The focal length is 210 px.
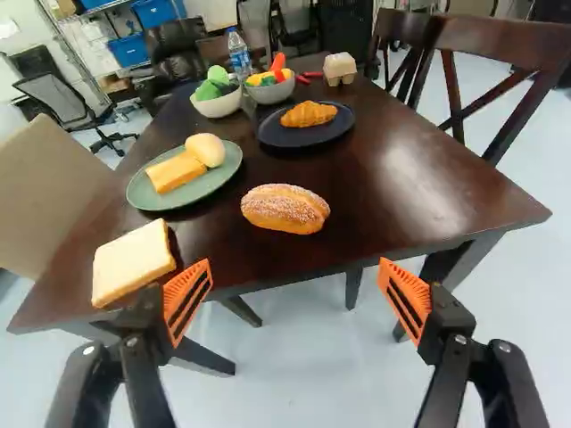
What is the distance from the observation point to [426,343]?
11.6cm

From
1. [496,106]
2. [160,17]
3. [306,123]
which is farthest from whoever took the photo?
[160,17]

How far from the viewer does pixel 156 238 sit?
0.320 meters

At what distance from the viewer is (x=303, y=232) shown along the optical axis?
0.970ft

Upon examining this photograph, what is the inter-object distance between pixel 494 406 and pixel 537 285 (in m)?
1.159

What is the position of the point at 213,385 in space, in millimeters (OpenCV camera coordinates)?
(-292, 596, 768)

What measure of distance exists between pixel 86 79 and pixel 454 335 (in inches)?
185.88

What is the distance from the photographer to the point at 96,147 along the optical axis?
8.335 ft

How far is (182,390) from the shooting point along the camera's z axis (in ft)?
2.532

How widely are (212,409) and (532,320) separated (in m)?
1.191

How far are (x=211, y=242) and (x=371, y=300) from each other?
0.764 m

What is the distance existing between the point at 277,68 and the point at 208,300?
0.720 m

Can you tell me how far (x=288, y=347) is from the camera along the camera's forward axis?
0.814m

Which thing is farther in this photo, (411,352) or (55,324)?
(411,352)

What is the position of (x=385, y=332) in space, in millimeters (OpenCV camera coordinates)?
(344, 411, 793)

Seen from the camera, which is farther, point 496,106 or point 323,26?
point 323,26

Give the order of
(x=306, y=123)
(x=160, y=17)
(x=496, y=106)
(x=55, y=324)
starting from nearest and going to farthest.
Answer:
(x=55, y=324) → (x=306, y=123) → (x=496, y=106) → (x=160, y=17)

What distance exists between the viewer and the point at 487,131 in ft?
5.148

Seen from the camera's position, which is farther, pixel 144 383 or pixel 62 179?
pixel 62 179

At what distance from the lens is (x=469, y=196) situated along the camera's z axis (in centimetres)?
31.2

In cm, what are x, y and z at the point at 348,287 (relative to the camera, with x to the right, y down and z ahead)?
(18.9, 22.7, 73.9)

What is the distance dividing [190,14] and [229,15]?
558 millimetres

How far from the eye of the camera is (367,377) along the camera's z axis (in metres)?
0.715
